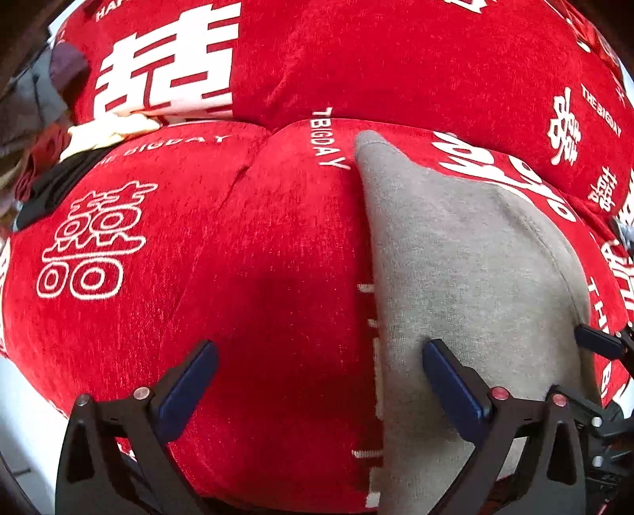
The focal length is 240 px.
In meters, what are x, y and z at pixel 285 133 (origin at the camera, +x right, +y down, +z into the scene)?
(-0.056, -0.228, 0.361)

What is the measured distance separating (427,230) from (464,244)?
26 millimetres

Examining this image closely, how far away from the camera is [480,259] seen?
0.125 meters

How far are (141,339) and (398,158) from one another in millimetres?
248

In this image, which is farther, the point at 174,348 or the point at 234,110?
the point at 234,110

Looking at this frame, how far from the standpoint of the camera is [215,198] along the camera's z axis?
0.245 m

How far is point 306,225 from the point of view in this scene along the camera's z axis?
0.658ft

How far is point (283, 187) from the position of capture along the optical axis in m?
0.240

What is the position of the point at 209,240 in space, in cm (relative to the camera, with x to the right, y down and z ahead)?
(-10.2, -2.8, 21.1)

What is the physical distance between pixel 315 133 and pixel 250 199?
7.24 inches

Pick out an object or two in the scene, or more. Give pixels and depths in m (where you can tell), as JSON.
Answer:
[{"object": "pale yellow cloth", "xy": [107, 135]}, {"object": "folded grey knit garment", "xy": [468, 277], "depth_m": 0.117}, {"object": "red sofa seat cushion", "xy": [246, 254], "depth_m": 0.191}]

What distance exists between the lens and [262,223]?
20.9 centimetres

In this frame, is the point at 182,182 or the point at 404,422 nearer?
the point at 404,422

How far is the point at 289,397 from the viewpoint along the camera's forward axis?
13.3 cm

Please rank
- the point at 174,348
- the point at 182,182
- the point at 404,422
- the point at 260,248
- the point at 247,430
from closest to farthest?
the point at 404,422, the point at 247,430, the point at 174,348, the point at 260,248, the point at 182,182

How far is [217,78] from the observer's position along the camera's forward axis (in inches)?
11.89

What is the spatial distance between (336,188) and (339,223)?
0.051 metres

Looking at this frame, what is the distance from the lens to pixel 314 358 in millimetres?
144
